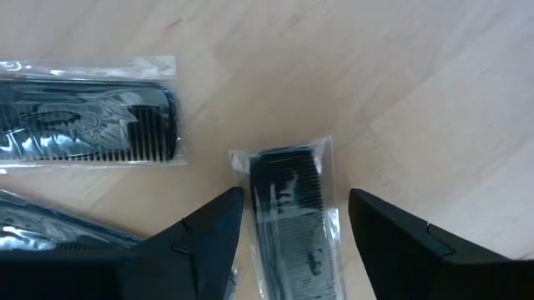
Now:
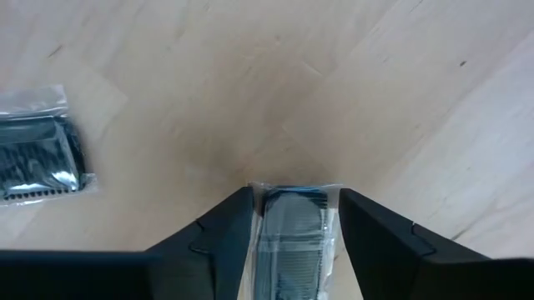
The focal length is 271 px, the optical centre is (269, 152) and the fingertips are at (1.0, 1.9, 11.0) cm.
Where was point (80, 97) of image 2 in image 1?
[188, 70]
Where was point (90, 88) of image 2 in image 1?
[199, 63]
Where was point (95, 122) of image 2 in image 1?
[195, 97]
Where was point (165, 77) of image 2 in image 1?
[270, 61]
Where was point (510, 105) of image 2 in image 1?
out of view
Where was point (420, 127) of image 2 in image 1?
[503, 143]
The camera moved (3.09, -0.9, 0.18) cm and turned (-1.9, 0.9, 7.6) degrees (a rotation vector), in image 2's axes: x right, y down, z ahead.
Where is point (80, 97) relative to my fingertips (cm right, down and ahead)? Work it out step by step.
Same point in image 1: (188, 70)
Lens distortion: small
With the camera's turn undone = (188, 70) rotated by (1.9, -0.9, -7.6) degrees = (172, 72)
Shift in x = 172 − 80 = 92 px
Pixels from centre = 172 − 269 = -97 px
Depth = (focal length × move right − pixels from centre × move ahead) / shift = (271 × 3.09 − (-97) × 0.18) / 92 = (837.39 − (-17.46)) / 92 = 854.85 / 92 = 9.3 cm
Right of the camera = (x − centre x) × depth / focal length = (80 − 269) × 9.3 / 271 = -6.5 cm
Down from the camera = (y − centre y) × depth / focal length = (97 − 152) × 9.3 / 271 = -1.9 cm
Offset = (right, down, depth) − fingertips = (-6.5, -1.9, 9.3) − (1.0, 1.9, 11.0) = (-7.5, -3.8, -1.7) cm
Between the fingers? no
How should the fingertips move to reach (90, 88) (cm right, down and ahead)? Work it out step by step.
Same point in image 1: (199, 63)
Lens distortion: small
With the camera's turn undone = (199, 63) rotated by (1.9, -0.9, -7.6) degrees = (182, 63)
Shift in x = 182 − 90 = 92 px
Pixels from centre = 182 − 269 = -87 px
Depth = (focal length × move right − pixels from centre × move ahead) / shift = (271 × 3.09 − (-87) × 0.18) / 92 = (837.39 − (-15.66)) / 92 = 853.05 / 92 = 9.3 cm
Right of the camera = (x − centre x) × depth / focal length = (90 − 269) × 9.3 / 271 = -6.1 cm
Down from the camera = (y − centre y) × depth / focal length = (88 − 152) × 9.3 / 271 = -2.2 cm
Offset = (right, down, depth) − fingertips = (-6.1, -2.2, 9.3) − (1.0, 1.9, 11.0) = (-7.1, -4.1, -1.7) cm
Between the fingers? no
